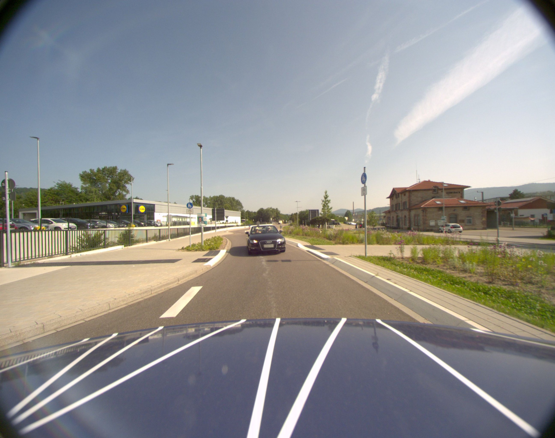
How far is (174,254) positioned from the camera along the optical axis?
10.7 metres

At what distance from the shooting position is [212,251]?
11.0 metres

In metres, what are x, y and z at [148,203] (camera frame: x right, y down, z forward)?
(-34.36, -4.81, 51.61)

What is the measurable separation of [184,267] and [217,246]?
5083 mm

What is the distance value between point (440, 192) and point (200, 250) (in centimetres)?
4827

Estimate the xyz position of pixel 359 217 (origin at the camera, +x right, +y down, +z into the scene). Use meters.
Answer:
(10.21, -0.42, 24.59)

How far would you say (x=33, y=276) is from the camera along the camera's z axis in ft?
20.1

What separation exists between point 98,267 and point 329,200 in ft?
96.4

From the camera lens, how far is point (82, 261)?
868 centimetres

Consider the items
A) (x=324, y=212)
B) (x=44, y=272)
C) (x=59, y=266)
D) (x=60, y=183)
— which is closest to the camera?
(x=44, y=272)

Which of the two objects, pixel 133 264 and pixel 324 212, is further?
pixel 324 212

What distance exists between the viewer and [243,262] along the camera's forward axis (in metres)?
7.95

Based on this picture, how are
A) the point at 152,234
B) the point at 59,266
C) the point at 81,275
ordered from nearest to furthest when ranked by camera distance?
the point at 81,275 < the point at 59,266 < the point at 152,234

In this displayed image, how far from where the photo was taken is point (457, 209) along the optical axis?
34366 mm

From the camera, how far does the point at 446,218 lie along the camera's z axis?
29.7m

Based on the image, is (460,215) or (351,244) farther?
(460,215)

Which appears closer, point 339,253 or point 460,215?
point 339,253

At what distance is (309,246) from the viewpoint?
11417 mm

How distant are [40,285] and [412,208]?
47644 millimetres

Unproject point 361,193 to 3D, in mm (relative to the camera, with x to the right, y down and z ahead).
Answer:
(3062, -1006, 7168)

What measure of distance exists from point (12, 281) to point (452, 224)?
4390 cm

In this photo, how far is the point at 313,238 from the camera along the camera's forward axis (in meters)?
16.3

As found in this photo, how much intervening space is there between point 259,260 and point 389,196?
5569 centimetres
